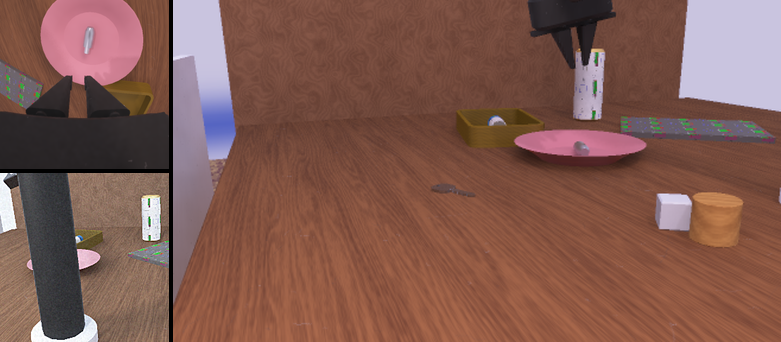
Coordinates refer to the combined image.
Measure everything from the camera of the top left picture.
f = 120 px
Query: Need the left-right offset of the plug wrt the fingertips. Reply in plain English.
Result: Seen from the wrist camera, the plug is offset from the fingertips by 1.6 centimeters right.
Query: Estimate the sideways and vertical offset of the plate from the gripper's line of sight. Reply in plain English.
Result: The end effector points straight at the plate after shifting 5.1 centimeters right and 0.7 centimeters up.
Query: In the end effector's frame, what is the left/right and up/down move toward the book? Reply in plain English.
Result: The planar move that aligns the end effector with the book is 19.8 centimeters left and 12.4 centimeters down.
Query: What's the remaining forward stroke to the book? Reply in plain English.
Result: Moving straight along its axis, the tool tip reaches the level of the book after 17.2 centimeters.
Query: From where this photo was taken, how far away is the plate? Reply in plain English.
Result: From the viewpoint of this photo, the plate is 20.3 centimeters away.
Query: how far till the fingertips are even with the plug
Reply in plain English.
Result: In the gripper's forward direction, the gap from the tips to the plug measures 9.9 centimeters.
